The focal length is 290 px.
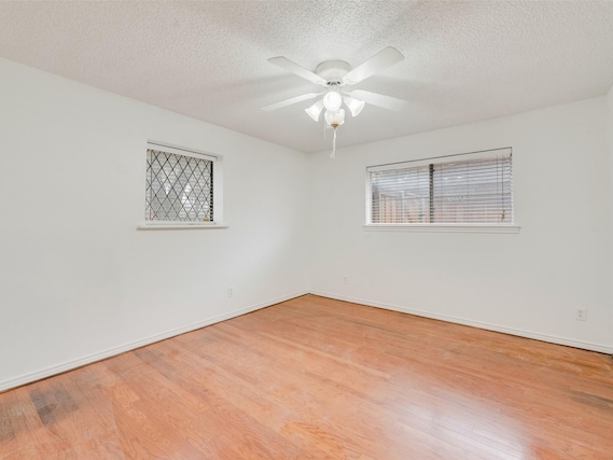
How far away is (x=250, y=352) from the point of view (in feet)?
8.30

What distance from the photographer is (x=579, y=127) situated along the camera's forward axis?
2.47m

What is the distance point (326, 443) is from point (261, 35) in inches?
90.0

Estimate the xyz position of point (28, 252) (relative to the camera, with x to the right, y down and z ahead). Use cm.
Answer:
(-195, 16, 209)

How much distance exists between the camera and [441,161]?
10.9ft

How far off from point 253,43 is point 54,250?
207 centimetres

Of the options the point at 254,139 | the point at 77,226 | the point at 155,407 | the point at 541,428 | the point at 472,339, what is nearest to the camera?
the point at 541,428

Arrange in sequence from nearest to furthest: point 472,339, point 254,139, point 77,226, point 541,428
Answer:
point 541,428 < point 77,226 < point 472,339 < point 254,139

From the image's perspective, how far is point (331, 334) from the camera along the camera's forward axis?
293 cm

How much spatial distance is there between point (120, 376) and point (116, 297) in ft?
2.21

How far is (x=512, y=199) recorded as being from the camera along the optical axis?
287 cm

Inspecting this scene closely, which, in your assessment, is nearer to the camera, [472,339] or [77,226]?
[77,226]

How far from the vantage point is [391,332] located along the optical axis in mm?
2945

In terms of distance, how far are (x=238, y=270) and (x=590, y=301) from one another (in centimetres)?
355

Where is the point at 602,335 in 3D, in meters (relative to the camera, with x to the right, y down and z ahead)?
(2.60, 0.92, 2.41)

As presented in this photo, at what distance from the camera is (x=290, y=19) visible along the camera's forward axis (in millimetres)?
1558

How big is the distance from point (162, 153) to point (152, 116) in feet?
1.21

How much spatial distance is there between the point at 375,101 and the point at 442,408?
2.14 m

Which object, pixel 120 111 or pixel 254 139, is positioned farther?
pixel 254 139

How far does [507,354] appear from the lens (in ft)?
7.82

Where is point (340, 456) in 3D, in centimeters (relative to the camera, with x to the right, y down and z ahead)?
(17, 110, 138)

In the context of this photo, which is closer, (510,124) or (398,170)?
(510,124)

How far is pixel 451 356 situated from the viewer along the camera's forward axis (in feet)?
7.87
